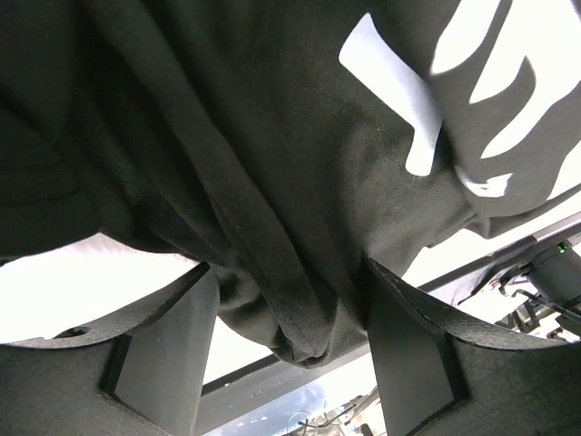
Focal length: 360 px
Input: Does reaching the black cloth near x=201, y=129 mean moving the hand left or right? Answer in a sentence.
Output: The side of the gripper that the black cloth near x=201, y=129 is on is the left.
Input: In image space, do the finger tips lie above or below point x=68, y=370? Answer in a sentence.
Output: In the photo, the finger tips are above point x=68, y=370.
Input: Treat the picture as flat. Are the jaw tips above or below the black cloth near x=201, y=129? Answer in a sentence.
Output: The jaw tips appear below the black cloth near x=201, y=129 in the picture.
